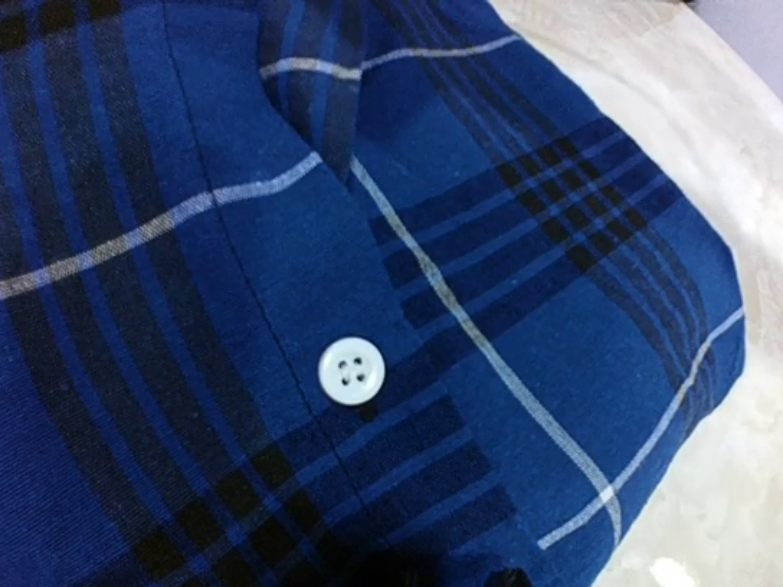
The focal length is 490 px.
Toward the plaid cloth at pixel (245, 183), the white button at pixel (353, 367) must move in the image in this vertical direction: up.
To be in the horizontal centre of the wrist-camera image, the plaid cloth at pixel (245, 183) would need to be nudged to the right.
